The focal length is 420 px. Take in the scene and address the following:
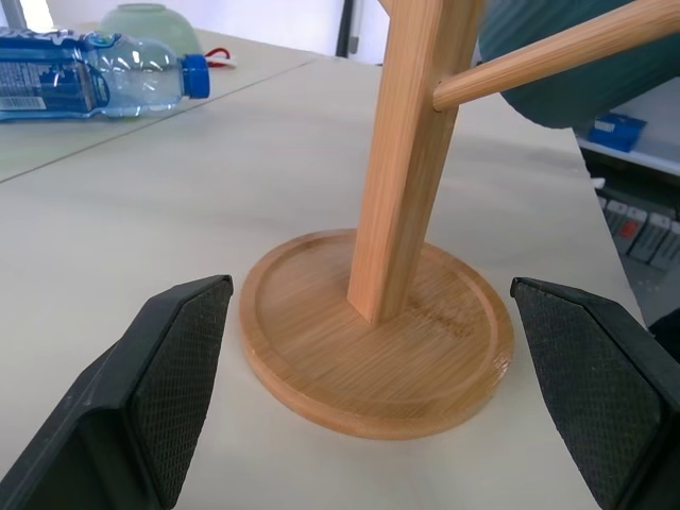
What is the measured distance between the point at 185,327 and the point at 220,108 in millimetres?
372

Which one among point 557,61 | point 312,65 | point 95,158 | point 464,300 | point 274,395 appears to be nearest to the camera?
point 557,61

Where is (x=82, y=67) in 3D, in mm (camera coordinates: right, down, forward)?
(-209, -154, 335)

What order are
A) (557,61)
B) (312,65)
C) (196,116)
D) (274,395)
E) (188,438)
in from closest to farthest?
(188,438) → (557,61) → (274,395) → (196,116) → (312,65)

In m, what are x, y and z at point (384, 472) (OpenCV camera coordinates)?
(0.014, 0.069, 0.134)

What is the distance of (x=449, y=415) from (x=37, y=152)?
0.318 metres

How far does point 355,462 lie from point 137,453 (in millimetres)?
91

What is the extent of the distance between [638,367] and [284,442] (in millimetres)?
109

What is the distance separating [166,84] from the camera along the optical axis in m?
0.379

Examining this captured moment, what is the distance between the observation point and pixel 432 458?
0.140 meters

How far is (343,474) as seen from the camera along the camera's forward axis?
0.432 feet

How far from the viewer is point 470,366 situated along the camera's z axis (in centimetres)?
17.0

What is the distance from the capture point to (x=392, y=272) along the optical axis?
171mm

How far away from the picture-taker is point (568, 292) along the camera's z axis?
0.270 ft

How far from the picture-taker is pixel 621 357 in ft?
0.216

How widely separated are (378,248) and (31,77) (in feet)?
1.093

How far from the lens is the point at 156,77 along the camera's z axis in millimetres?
373

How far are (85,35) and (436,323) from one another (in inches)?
14.41

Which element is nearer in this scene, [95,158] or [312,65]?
[95,158]

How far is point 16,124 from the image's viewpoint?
329 mm

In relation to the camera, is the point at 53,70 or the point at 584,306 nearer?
the point at 584,306

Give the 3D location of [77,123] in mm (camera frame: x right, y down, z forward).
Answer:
(-217, -110, 341)
